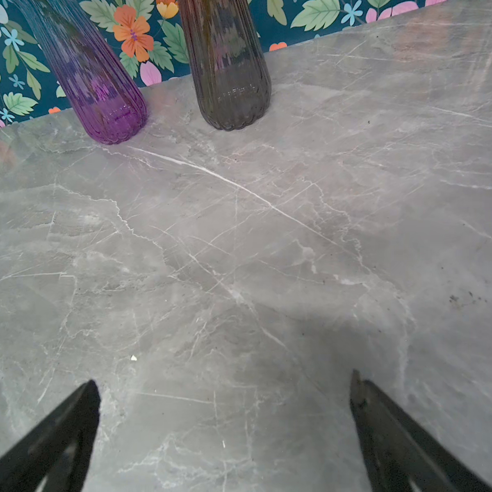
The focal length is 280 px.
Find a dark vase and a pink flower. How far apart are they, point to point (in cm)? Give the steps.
Dark vase: pixel (232, 84), depth ≈ 34.0 cm
Pink flower: pixel (150, 74), depth ≈ 55.8 cm
Gap in the image plane ≈ 20.8 cm
Depth gap = 55.8 − 34.0 = 21.8 cm
Straight-line distance = √(gap in the image plane² + depth gap²) = √(20.8² + 21.8²) = 30.1 cm
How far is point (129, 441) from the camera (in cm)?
20.7
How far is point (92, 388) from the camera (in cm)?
9.3
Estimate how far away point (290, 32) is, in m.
0.486
